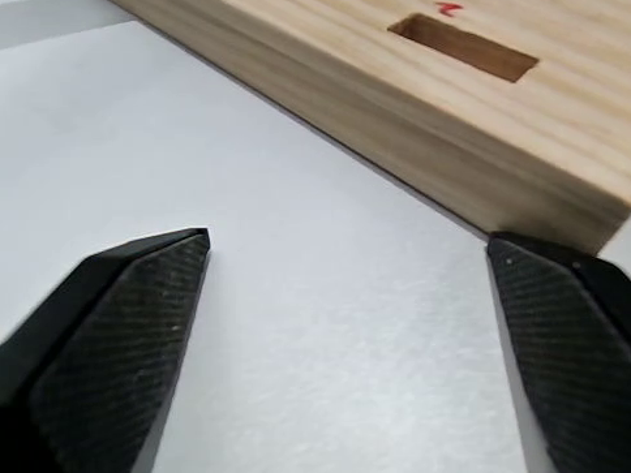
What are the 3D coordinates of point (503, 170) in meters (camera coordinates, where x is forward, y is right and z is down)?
(0.085, 0.042, -0.015)

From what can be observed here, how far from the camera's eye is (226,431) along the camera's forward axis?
8.1 centimetres

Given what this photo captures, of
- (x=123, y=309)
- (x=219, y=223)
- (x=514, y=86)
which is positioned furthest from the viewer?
(x=219, y=223)

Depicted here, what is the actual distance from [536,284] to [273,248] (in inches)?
2.48

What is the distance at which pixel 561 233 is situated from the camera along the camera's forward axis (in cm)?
8.5

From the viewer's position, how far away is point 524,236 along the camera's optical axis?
9.1cm

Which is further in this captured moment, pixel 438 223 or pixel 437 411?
pixel 438 223

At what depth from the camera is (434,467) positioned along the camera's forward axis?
74mm

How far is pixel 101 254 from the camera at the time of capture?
7.4cm

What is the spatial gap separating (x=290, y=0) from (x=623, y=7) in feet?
0.328

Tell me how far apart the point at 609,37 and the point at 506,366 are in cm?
9.2

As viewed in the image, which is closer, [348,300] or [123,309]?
[123,309]

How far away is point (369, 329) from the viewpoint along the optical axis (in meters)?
0.091

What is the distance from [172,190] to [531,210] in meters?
0.095

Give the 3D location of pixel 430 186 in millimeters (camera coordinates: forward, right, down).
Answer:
(107, 32, -14)

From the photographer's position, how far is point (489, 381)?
0.082 metres

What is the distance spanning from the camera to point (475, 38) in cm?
10.5

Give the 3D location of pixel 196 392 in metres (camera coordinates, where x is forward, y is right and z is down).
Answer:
(0.086, -0.025, 0.033)

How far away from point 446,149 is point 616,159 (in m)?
0.035

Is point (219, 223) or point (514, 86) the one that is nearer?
point (514, 86)

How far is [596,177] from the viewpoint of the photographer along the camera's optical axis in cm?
7.2

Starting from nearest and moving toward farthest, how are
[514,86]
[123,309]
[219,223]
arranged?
1. [123,309]
2. [514,86]
3. [219,223]
